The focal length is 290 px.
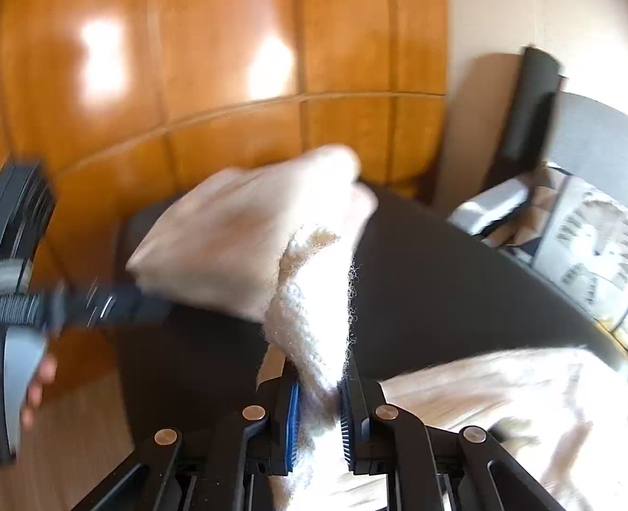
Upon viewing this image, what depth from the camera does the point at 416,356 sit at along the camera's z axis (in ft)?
0.787

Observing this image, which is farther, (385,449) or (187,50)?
(187,50)

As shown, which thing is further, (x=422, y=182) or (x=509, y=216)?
(x=422, y=182)

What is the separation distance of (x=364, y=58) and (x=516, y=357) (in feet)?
3.071

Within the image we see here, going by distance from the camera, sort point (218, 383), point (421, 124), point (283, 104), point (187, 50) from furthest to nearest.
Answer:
point (421, 124) > point (283, 104) > point (187, 50) > point (218, 383)

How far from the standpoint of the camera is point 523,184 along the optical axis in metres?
0.689

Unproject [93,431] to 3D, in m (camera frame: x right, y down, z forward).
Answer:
(-0.807, 0.611, 0.664)

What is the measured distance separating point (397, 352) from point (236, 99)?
0.701 m

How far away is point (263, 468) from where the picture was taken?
0.061 m

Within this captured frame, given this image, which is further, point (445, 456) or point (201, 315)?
point (201, 315)

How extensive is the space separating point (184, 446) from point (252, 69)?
31.39 inches

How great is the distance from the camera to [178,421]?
7.43 inches

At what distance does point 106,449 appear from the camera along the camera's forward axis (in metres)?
0.626

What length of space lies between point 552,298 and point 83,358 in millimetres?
1297

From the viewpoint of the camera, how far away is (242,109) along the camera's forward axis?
679mm

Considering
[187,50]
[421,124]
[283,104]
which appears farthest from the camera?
[421,124]

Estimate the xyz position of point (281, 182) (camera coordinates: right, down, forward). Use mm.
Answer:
(-36, -81, 309)

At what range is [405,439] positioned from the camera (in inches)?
2.32

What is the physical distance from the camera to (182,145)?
64.0 centimetres

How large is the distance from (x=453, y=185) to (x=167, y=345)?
1371 mm

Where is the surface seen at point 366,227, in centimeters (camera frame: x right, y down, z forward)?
(7.7, -4.2, 42.4)

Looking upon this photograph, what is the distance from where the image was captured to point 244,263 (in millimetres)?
262

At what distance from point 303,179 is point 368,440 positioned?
0.899 ft
